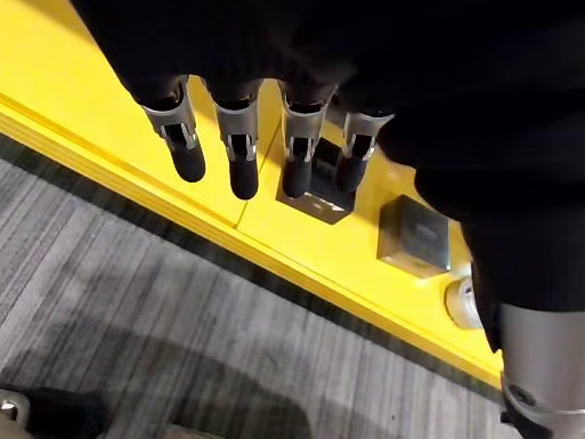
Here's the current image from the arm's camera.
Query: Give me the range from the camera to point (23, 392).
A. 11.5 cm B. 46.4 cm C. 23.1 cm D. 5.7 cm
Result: B
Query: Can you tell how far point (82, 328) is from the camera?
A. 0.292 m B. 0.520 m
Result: B
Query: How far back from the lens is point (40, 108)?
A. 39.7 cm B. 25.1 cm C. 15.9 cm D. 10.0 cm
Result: A
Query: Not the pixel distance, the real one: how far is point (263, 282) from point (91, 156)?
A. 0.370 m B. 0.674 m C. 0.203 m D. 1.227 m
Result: A
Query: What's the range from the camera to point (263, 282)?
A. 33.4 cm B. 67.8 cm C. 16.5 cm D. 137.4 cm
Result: B
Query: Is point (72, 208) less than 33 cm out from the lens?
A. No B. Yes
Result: A
